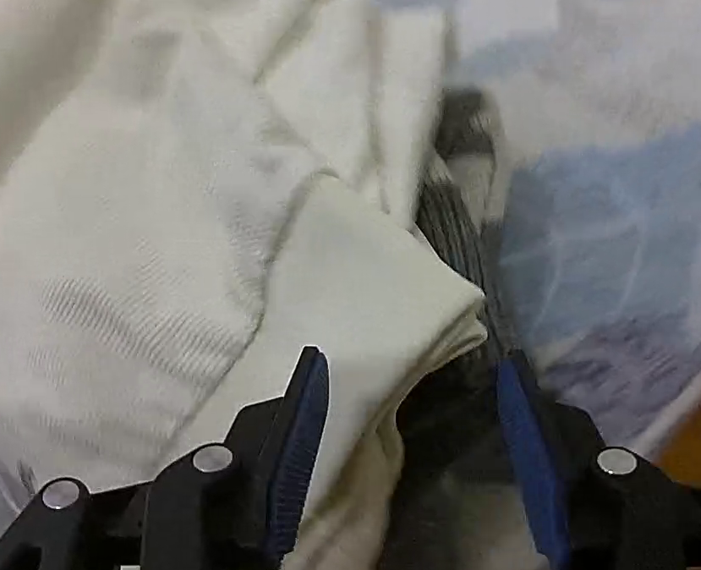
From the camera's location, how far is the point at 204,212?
0.727 ft

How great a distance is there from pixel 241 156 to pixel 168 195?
4.0cm

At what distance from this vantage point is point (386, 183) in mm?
209

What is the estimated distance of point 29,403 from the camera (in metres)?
0.227

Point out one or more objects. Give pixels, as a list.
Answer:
- grey striped cloth (467,207)

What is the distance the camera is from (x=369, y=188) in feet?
0.685

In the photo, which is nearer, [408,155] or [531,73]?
[408,155]

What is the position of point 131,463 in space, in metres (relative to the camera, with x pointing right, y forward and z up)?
(-0.106, 0.225, -0.087)

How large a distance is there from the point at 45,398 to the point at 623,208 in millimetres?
307

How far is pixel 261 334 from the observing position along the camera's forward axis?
0.214 m

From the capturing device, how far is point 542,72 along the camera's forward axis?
260mm

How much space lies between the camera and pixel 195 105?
0.743 feet

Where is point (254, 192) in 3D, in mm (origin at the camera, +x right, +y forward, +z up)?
(-41, 215, 38)

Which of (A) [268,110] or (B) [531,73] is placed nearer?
(A) [268,110]

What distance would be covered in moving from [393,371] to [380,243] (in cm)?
4.8

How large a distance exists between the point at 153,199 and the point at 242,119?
0.184 feet

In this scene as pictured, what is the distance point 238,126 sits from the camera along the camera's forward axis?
8.61 inches
